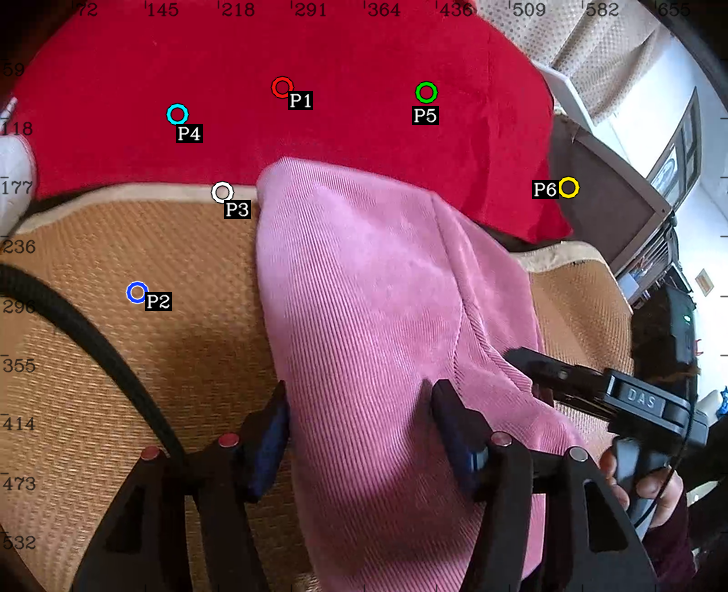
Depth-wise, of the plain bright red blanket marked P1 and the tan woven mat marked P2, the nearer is the tan woven mat.
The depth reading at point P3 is 28.5 cm.
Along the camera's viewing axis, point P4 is 23.2 cm out.
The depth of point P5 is 34.8 cm.
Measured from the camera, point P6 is 64.2 cm away.
